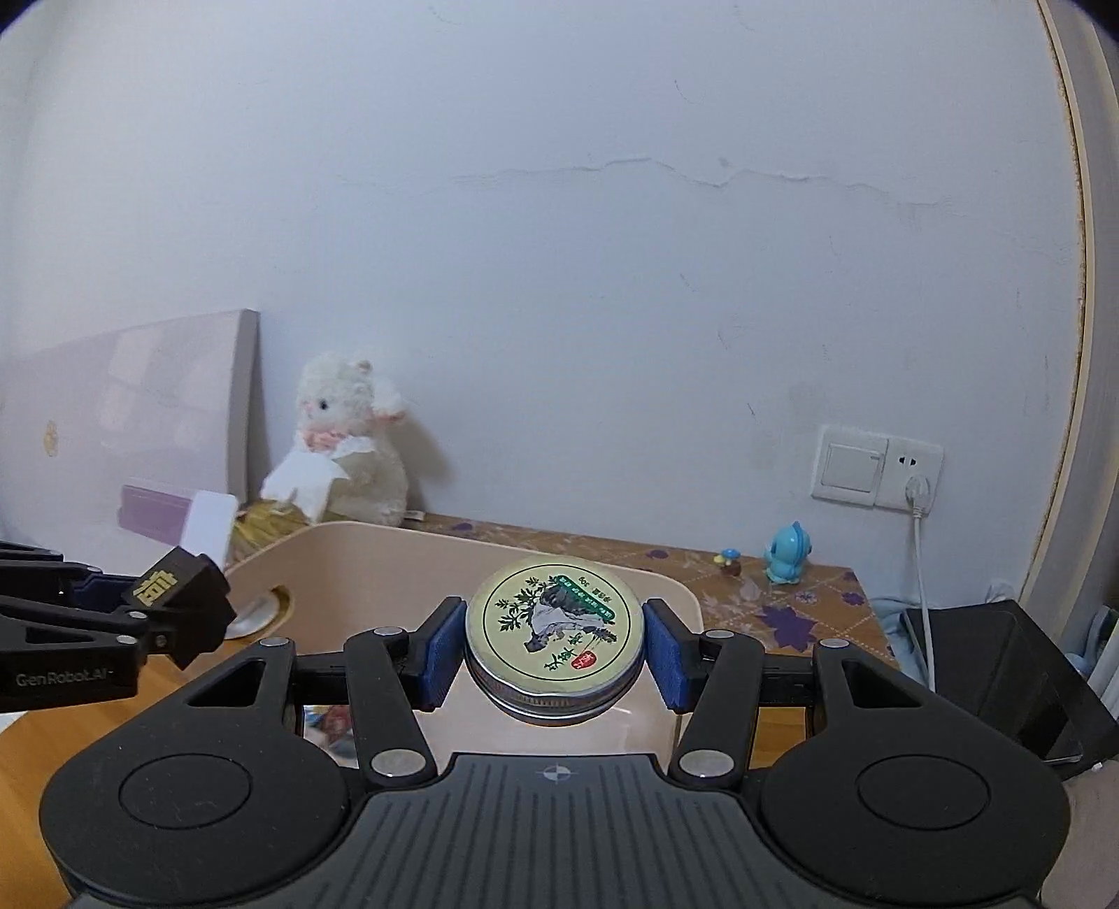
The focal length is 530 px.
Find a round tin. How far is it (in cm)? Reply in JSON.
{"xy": [553, 629], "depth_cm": 12.2}
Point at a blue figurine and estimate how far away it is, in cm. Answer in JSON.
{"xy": [790, 547], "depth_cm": 53.7}
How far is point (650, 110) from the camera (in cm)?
47.3
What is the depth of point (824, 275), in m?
0.493
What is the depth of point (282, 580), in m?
0.353
